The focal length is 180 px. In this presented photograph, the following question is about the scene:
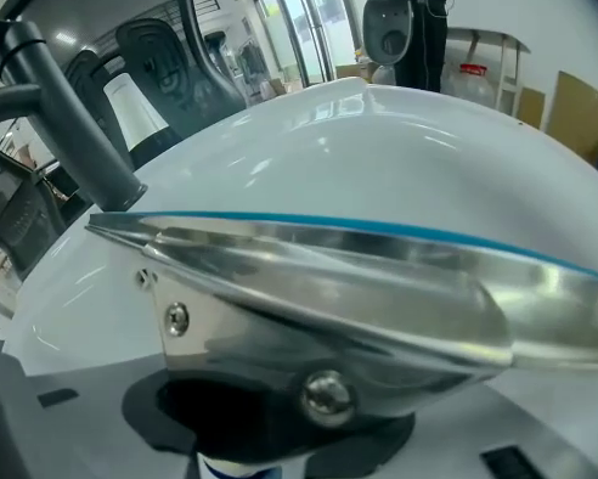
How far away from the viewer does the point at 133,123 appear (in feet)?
0.831

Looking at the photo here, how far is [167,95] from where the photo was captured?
0.960 ft

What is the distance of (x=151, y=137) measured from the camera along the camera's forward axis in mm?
288

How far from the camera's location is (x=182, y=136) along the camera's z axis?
34.0cm

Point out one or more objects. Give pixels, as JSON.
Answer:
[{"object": "faucet", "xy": [60, 85]}]

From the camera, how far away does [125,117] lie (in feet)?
0.784

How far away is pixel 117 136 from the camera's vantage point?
0.256 m

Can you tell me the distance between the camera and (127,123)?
0.808 ft
